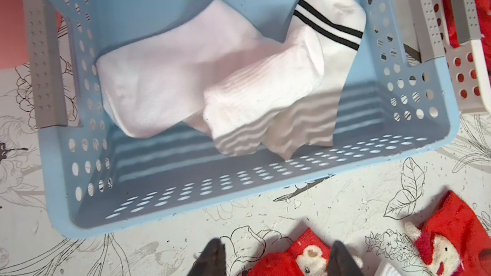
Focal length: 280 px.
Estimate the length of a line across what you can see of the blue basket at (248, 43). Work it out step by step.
Physical size ~ 29.2 cm
Edge pixels: (31, 72), (435, 19)
Apparent size = sqrt((435 - 31)**2 + (72 - 19)**2) = 407 px
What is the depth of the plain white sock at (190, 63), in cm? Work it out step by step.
Physical size ~ 14.4 cm
Edge pixels: (104, 107), (257, 30)
Apparent size = sqrt((257 - 104)**2 + (107 - 30)**2) = 171 px
Distance = focal length * physical size / apparent size = 280 * 14.4 / 171 = 23.6 cm
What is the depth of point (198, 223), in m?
0.255
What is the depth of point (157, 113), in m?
0.244
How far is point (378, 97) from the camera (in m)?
0.306
